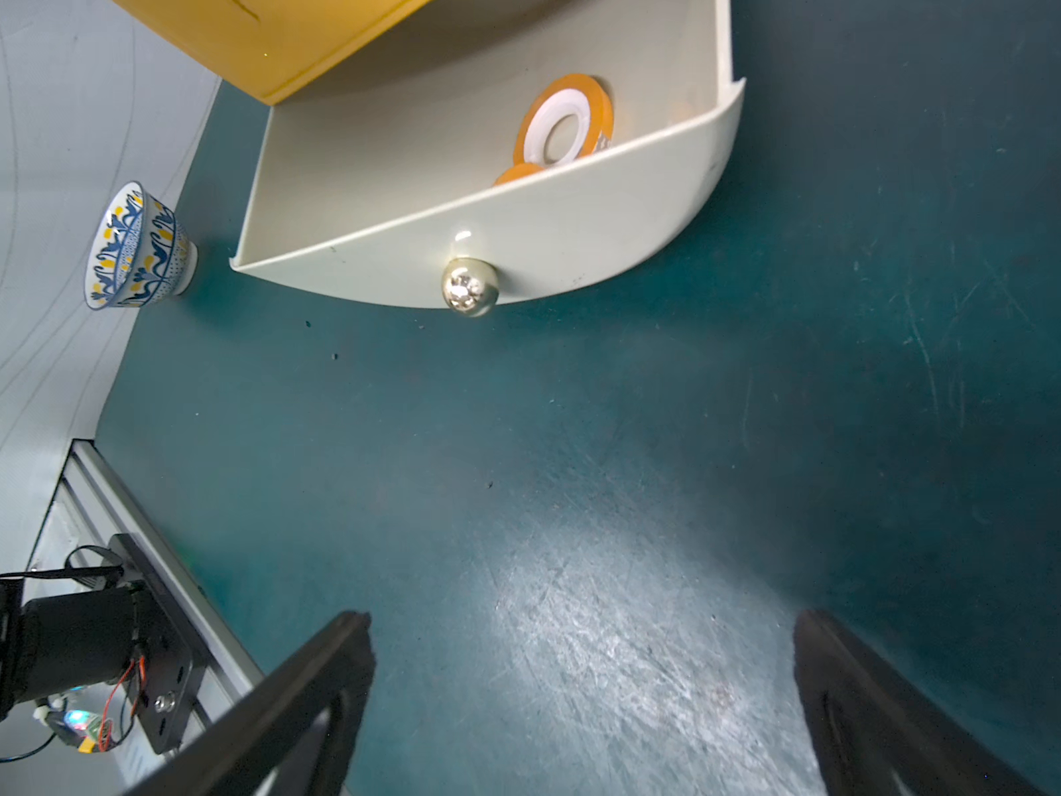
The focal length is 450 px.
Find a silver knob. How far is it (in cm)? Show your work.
Location: (472, 291)
Opposite edges: (441, 287), (497, 287)
Size in pixels = 497 - 441 = 56 px
True size: about 2.2 cm
Depth = focal length * true size / size in pixels = 450 * 2.2 / 56 = 17.7 cm
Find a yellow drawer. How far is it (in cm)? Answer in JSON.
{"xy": [268, 42], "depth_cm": 18.5}
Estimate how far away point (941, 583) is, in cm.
14.2
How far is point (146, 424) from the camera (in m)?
0.437
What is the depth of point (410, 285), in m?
0.195
